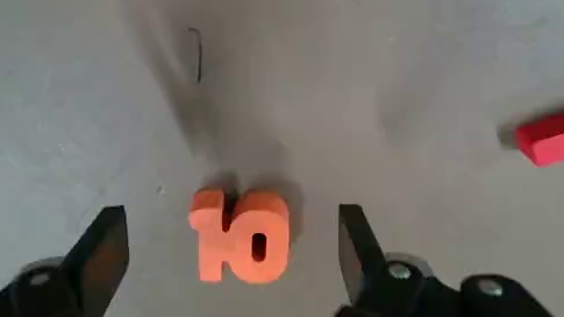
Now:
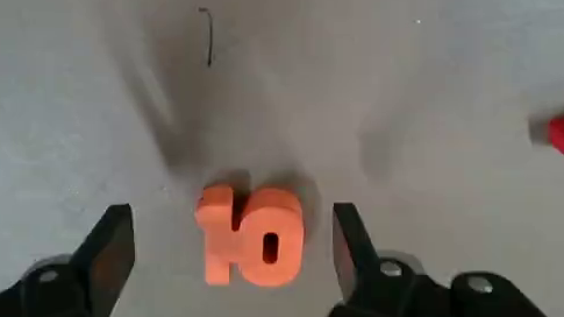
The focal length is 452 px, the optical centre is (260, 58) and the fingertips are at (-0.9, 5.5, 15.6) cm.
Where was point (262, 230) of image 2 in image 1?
[251, 231]
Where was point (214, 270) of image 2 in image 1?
[207, 269]
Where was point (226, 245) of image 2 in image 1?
[218, 245]
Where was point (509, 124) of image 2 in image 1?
[480, 130]
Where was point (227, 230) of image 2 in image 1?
[218, 231]
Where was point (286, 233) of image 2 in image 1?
[273, 234]
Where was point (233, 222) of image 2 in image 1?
[223, 223]
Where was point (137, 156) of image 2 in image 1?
[135, 162]
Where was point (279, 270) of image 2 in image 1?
[267, 268]
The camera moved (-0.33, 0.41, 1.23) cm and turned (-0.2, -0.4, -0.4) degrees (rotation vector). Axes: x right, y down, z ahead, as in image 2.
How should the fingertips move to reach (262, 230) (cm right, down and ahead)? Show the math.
Match in image 1: (251, 231)
Lens distortion: small
Without the rotation = (251, 231) rotated by (0.2, 0.4, 0.4) degrees = (253, 229)
Parallax in x = 253 − 262 = -9 px, too small to triangulate
Depth ≈ 16.3 cm
Right of the camera = (x − centre x) × depth / focal length = (262 − 260) × 16.3 / 452 = 0.1 cm
Down from the camera = (y − centre y) × depth / focal length = (230 − 58) × 16.3 / 452 = 6.2 cm
From the fingertips = (right, down, depth) − fingertips = (0.1, 6.2, 16.3) − (-0.9, 5.5, 15.6) = (1.0, 0.7, 0.7) cm
Is that point where the fingertips would close? maybe
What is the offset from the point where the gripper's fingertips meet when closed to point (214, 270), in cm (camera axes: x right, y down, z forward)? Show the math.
Match in image 1: (207, 269)
Lens distortion: small
Without the rotation = (207, 269) rotated by (0.2, 0.4, 0.4) degrees = (209, 267)
Parallax in x = 209 − 214 = -5 px, too small to triangulate
Depth ≈ 17.1 cm
Right of the camera = (x − centre x) × depth / focal length = (214 − 260) × 17.1 / 452 = -1.7 cm
Down from the camera = (y − centre y) × depth / focal length = (270 − 58) × 17.1 / 452 = 8.0 cm
From the fingertips = (right, down, depth) − fingertips = (-1.7, 8.0, 17.1) − (-0.9, 5.5, 15.6) = (-0.8, 2.5, 1.5) cm
Is that point where the fingertips would close? no
